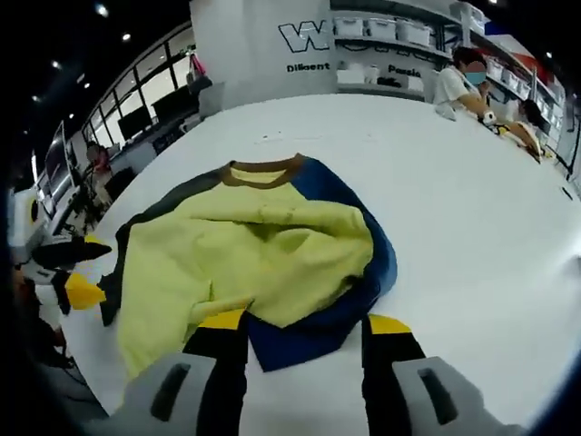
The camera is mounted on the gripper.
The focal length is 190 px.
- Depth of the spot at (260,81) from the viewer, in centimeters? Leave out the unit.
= 189.3
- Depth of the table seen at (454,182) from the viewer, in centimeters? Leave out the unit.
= 21.8
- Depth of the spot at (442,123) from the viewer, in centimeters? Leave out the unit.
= 42.6
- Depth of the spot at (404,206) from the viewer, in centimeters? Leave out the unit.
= 19.7
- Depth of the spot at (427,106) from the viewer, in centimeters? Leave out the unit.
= 59.2
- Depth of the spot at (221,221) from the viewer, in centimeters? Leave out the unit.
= 15.9
